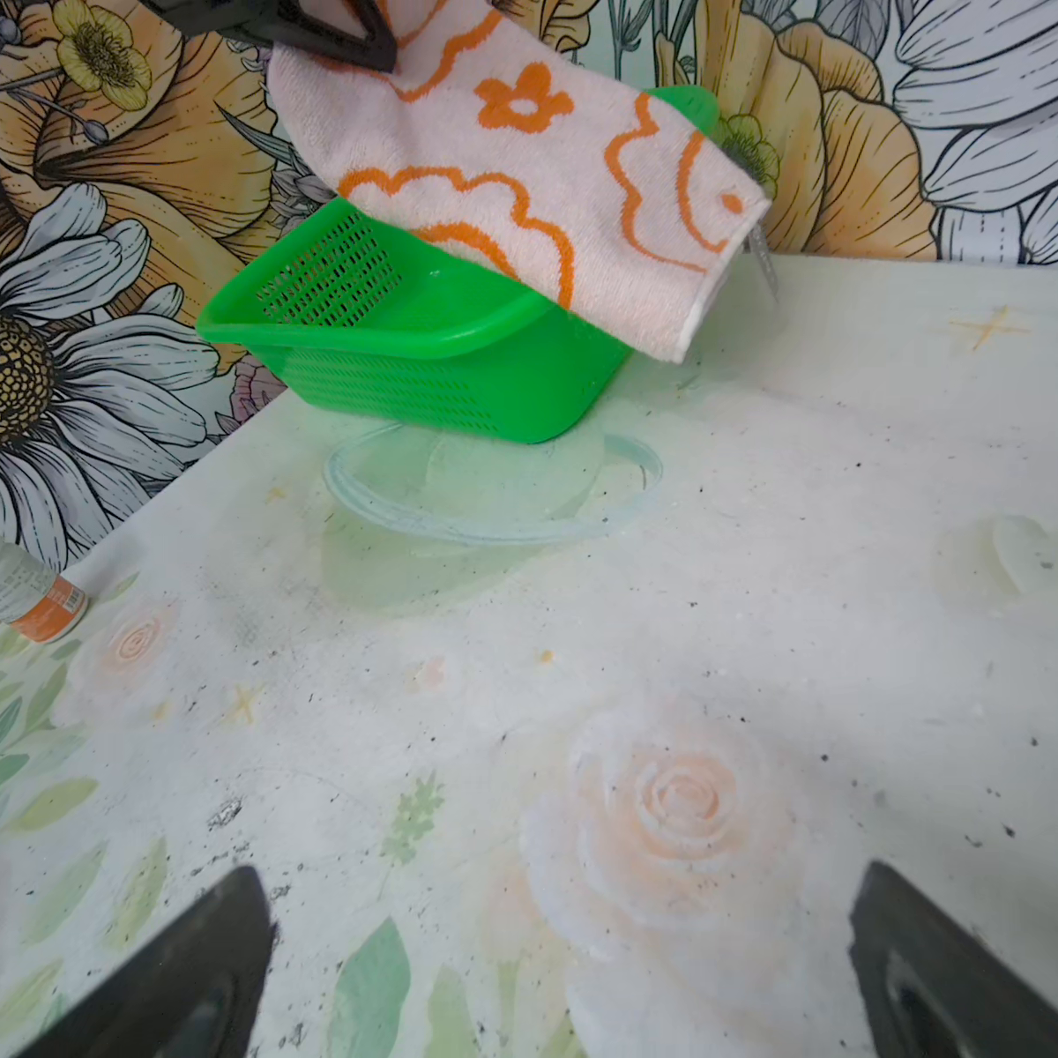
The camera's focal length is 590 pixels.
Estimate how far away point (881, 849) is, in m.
0.18
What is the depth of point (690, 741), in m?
0.22
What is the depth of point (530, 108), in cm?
29.9
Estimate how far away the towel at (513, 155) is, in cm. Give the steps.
Real span: about 21.2 cm
Edge pixels: (354, 67), (723, 273)
Apparent span = sqrt((723 - 354)^2 + (273 - 67)^2) = 423 px
Distance from the camera = focal length * real span / apparent span = 590 * 21.2 / 423 = 29.6 cm
